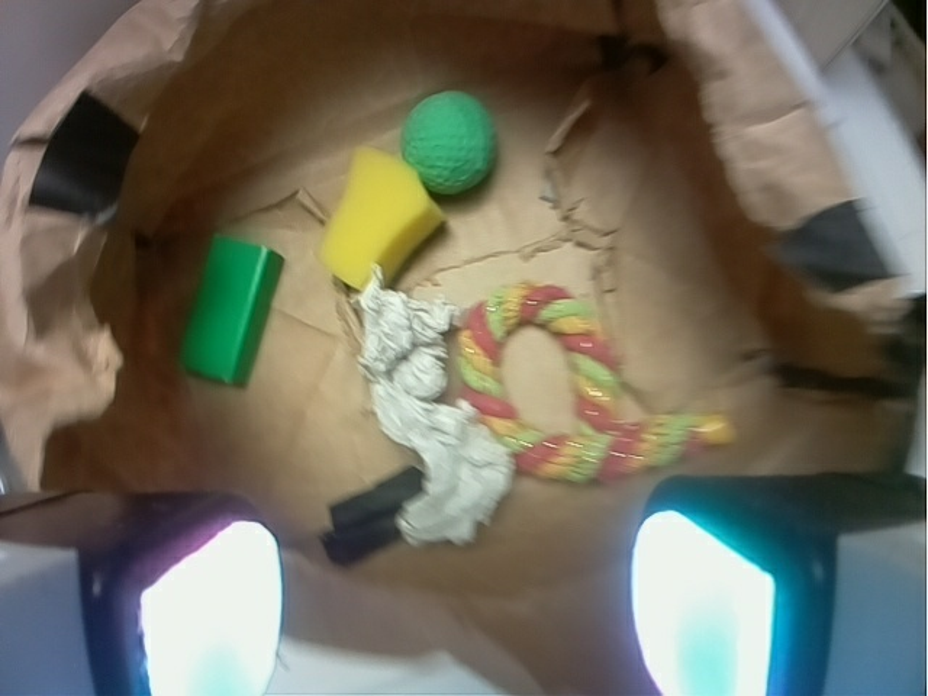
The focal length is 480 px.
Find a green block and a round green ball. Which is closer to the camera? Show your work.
Green block: at (231, 311), depth ≈ 20.9 cm
Round green ball: at (450, 142), depth ≈ 18.8 cm
Comparison: 18.8 < 20.9
Closer: round green ball
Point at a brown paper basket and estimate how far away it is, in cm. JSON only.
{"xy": [696, 71], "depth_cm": 12.2}
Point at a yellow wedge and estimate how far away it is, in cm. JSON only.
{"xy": [379, 216], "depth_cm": 19.1}
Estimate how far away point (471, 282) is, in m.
0.22
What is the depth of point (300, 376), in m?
0.21
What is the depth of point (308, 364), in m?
0.21
